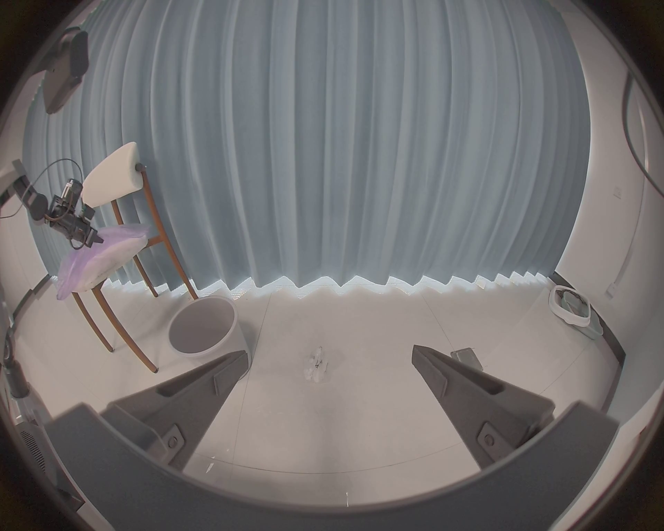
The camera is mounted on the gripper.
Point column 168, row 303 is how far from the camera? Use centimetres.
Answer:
Somewhere near 76.8cm.
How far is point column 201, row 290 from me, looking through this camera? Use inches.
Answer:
Point column 201, row 290 sits about 34.0in away.
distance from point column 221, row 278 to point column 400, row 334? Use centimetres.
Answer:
Estimated: 90.7cm.
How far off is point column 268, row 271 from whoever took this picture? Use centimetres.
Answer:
Depth: 85.9cm.
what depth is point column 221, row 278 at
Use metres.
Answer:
It's 0.851m away.
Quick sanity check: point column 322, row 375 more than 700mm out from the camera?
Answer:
No
